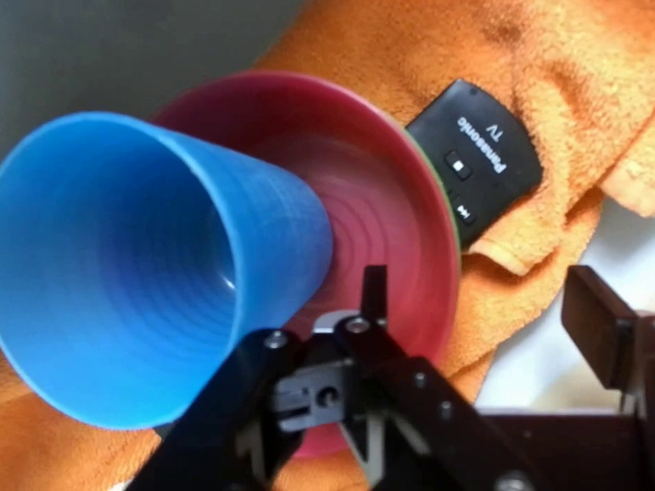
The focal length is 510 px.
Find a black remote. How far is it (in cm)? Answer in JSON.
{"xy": [479, 149], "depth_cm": 19.0}
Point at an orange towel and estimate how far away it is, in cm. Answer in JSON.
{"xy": [545, 79], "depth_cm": 18.1}
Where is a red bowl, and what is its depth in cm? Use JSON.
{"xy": [399, 198], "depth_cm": 19.3}
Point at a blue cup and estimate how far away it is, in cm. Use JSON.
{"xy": [106, 267], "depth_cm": 15.6}
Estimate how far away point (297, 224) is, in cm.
15.4
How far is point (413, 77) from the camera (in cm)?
19.2
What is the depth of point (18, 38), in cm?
24.6
